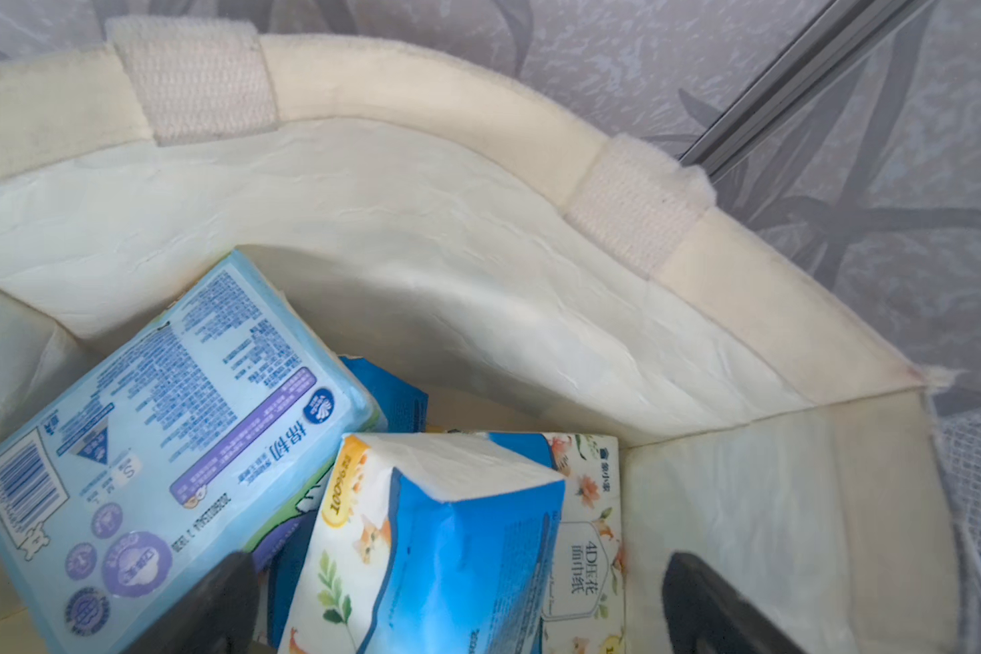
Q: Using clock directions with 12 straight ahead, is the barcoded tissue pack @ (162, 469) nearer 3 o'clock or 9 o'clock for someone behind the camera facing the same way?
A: 9 o'clock
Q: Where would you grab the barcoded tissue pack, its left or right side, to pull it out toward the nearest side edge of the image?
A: left
